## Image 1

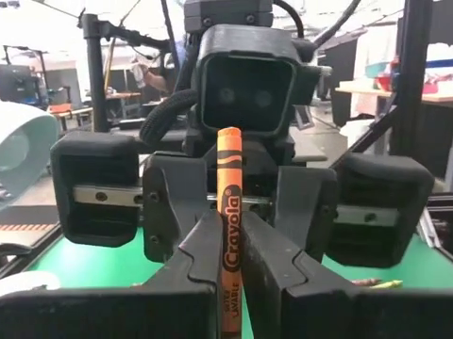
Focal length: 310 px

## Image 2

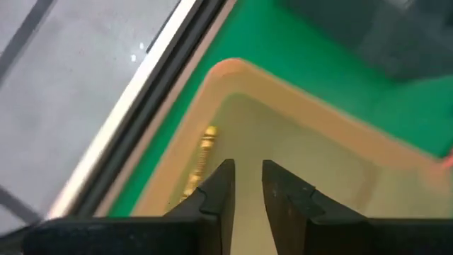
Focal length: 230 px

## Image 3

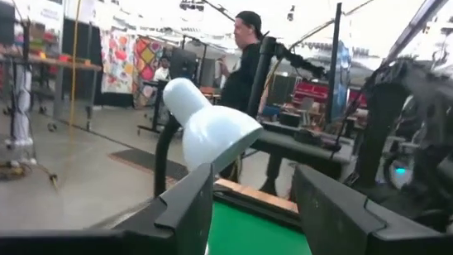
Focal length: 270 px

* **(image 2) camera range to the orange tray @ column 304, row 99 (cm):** 17.6
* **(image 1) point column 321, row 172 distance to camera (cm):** 14.2
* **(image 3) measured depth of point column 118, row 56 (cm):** 540.4
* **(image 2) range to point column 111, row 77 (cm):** 100.7
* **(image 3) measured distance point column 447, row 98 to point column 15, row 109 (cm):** 370.2
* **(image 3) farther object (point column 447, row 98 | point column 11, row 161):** point column 11, row 161
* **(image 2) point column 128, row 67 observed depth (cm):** 100.6
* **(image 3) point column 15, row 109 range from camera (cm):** 295.6
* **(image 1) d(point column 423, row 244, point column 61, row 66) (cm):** 508.2
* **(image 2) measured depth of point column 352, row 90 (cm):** 22.6
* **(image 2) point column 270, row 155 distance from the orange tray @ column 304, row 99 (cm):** 7.1
